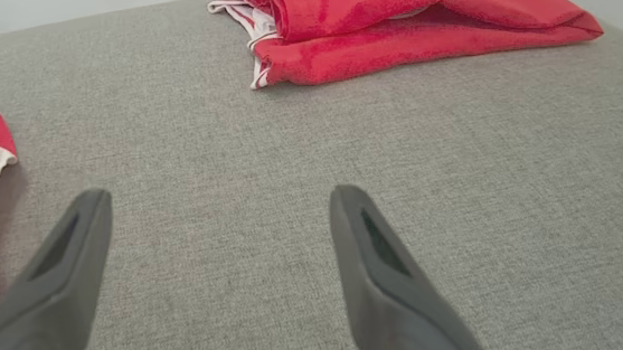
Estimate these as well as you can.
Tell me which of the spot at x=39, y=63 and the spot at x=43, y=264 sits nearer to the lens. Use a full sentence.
Out of the spot at x=39, y=63 and the spot at x=43, y=264, closest to the camera is the spot at x=43, y=264.

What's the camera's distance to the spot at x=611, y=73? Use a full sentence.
Along the camera's viewing axis, the spot at x=611, y=73 is 0.333 metres out.

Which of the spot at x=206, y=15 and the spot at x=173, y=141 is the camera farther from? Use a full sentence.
Of the spot at x=206, y=15 and the spot at x=173, y=141, the more distant from the viewpoint is the spot at x=206, y=15.

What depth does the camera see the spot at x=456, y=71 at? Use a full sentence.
In camera coordinates, the spot at x=456, y=71 has a depth of 0.327 metres.

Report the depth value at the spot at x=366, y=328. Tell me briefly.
The depth of the spot at x=366, y=328 is 0.090 metres.

